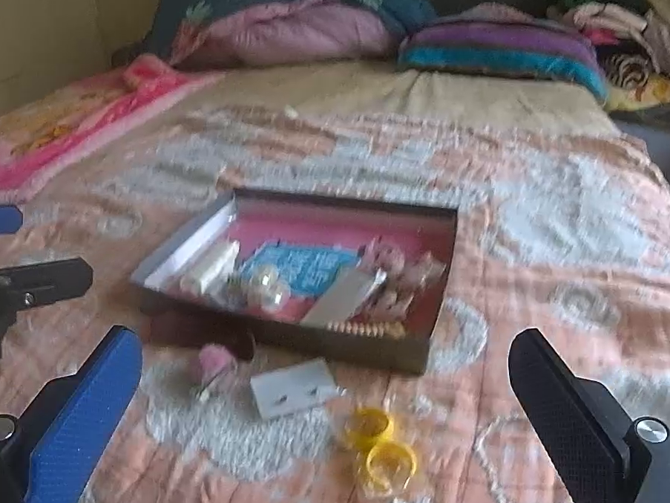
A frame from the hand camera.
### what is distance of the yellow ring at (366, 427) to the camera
Approximately 31.1 cm.

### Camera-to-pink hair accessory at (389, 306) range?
Approximately 38.5 cm.

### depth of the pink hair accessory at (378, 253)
Approximately 44.7 cm.

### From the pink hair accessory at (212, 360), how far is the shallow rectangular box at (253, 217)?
Approximately 27.6 cm.

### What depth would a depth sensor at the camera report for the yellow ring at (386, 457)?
Approximately 28.5 cm.

